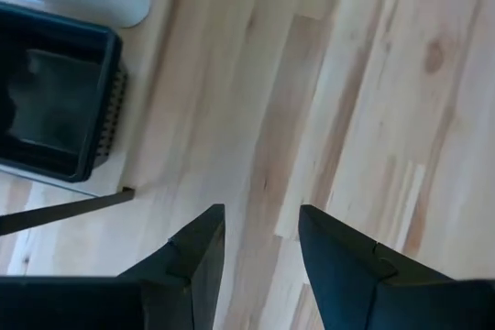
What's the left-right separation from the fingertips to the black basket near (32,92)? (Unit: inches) 8.1 in left.
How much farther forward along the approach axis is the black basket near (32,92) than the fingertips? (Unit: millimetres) The black basket near (32,92): 184 mm.
